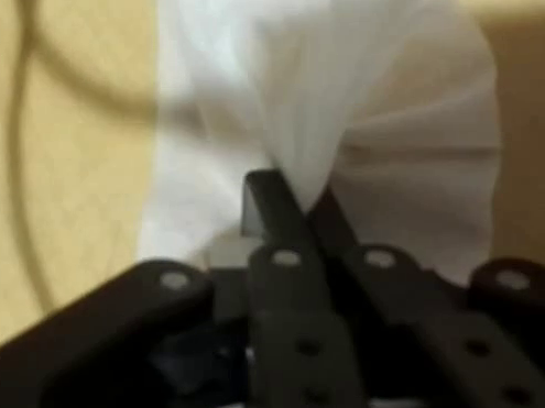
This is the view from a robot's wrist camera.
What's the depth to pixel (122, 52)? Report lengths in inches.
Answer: 8.2 inches, roughly.
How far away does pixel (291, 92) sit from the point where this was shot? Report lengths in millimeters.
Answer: Depth: 152 millimeters.
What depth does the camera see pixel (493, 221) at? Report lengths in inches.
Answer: I'd say 6.3 inches.
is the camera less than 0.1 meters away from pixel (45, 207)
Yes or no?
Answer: no
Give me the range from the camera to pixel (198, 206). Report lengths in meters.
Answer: 0.179 meters or so.
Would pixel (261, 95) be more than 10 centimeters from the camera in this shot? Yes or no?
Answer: yes
